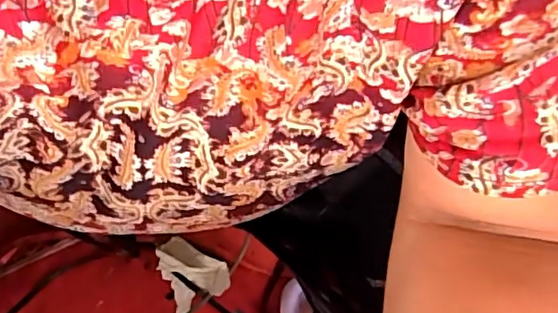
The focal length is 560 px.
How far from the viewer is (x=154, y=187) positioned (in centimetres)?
33.0

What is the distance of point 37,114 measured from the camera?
27.8 centimetres

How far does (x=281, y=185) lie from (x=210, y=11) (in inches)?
5.66

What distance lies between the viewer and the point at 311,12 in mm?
217

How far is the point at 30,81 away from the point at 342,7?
14.6 cm

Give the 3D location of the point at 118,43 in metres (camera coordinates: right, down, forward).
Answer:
(-0.073, -0.051, 0.252)

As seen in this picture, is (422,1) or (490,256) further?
(490,256)

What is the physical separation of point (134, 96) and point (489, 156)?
168 mm

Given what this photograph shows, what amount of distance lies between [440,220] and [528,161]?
0.202ft

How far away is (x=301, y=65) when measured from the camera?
0.237 metres

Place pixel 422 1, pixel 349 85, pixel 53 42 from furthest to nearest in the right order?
pixel 349 85
pixel 53 42
pixel 422 1

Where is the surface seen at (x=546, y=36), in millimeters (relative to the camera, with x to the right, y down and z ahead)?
(96, -43, 205)

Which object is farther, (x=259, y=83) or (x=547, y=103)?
(x=259, y=83)

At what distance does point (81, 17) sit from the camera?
0.771ft

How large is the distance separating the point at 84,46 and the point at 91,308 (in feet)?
1.963

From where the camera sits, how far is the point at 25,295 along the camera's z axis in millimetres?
773

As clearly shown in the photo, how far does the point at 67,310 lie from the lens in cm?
76.9

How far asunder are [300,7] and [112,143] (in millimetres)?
147

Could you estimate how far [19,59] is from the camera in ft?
0.799

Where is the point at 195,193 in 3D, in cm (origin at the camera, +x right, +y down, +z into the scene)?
(-4.9, 2.1, 32.6)

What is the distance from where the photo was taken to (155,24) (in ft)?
0.774

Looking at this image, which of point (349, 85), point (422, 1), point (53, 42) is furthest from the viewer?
point (349, 85)
